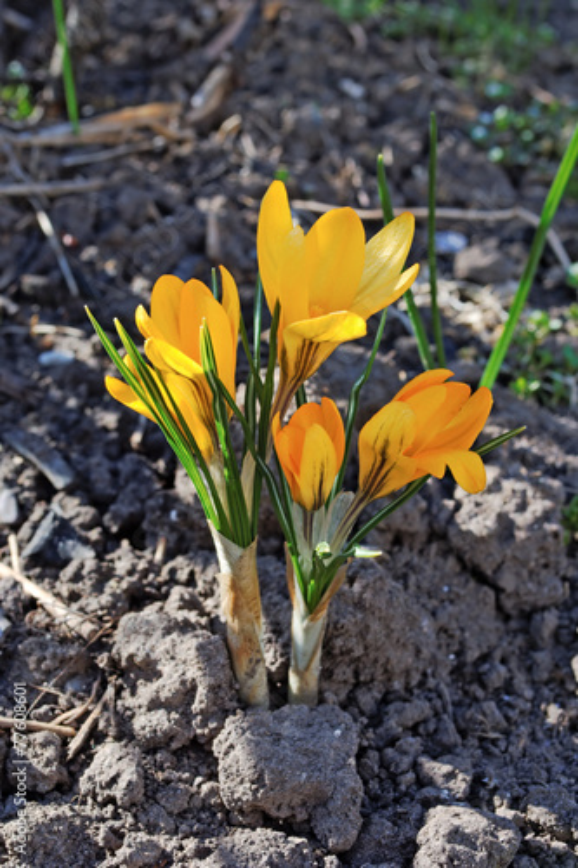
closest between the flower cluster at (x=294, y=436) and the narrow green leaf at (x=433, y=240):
The flower cluster.
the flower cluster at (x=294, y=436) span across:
3 inches.
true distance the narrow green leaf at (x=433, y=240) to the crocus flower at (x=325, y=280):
3 inches.
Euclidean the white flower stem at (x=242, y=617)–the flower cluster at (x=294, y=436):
2 inches.
